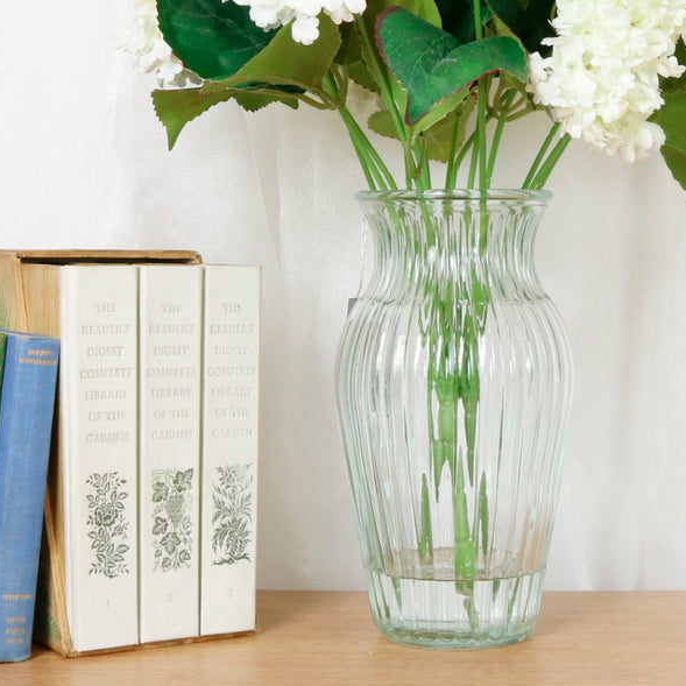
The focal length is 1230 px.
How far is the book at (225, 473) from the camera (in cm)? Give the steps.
Edges: (232, 266), (227, 634)
Physical span ≈ 25.2 cm
Span in pixels = sqrt((232 - 227)^2 + (634 - 266)^2) = 368 px
Depth = focal length * physical span / span in pixels = 1230 * 25.2 / 368 = 84.2 cm
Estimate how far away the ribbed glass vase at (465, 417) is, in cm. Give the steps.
Edges: (451, 190), (451, 646)
Physical span ≈ 31.0 cm
Span in pixels = 646 - 190 = 456 px
Depth = focal length * physical span / span in pixels = 1230 * 31.0 / 456 = 83.6 cm
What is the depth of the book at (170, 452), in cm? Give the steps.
Edges: (170, 266), (170, 640)
Physical span ≈ 24.9 cm
Span in pixels = 640 - 266 = 374 px
Depth = focal length * physical span / span in pixels = 1230 * 24.9 / 374 = 81.9 cm
